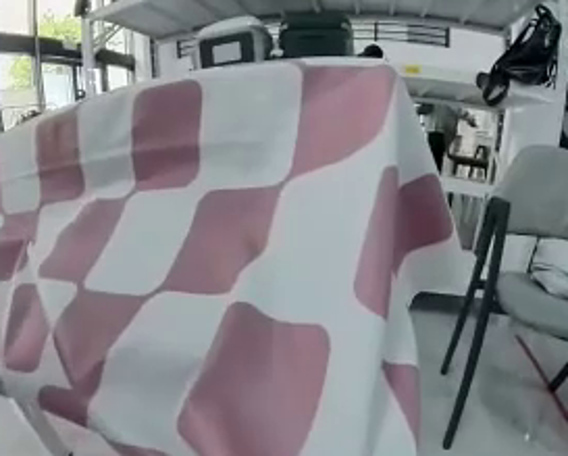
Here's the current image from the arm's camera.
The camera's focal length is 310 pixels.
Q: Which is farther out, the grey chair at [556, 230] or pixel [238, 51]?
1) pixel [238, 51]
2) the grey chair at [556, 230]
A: 1
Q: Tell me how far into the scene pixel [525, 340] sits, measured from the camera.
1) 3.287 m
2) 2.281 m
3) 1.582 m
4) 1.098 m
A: 4
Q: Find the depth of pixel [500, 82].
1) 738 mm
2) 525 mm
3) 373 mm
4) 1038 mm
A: 4
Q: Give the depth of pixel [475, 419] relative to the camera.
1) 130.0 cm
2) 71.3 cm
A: 2
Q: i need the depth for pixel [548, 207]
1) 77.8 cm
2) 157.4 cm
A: 1
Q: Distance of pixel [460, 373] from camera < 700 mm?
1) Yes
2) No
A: 2
